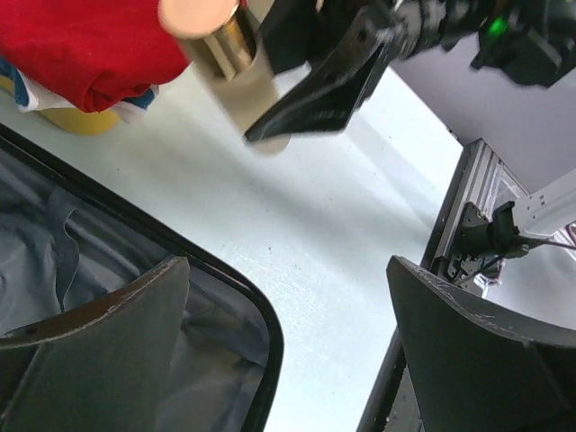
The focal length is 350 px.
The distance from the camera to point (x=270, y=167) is 21.4 inches.
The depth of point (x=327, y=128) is 11.2 inches.
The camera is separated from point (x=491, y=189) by 32.2 inches.
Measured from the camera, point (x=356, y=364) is 20.3 inches away.
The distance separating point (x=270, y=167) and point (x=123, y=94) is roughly 10.8 inches.
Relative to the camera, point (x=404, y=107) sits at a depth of 29.9 inches.
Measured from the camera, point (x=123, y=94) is 11.6 inches away.
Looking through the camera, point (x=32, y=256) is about 13.4 inches away.
